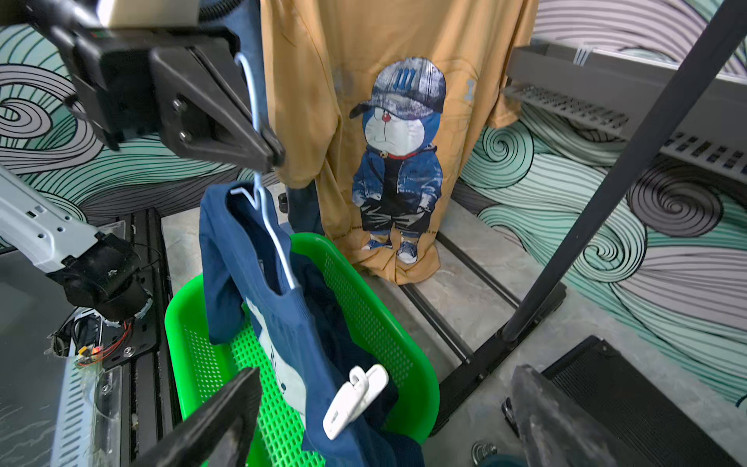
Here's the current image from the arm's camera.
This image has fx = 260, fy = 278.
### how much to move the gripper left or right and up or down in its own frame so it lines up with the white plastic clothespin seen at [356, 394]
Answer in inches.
Left 0.6 in and down 2.5 in.

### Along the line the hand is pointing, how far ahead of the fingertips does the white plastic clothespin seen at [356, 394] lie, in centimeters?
3.6 cm.

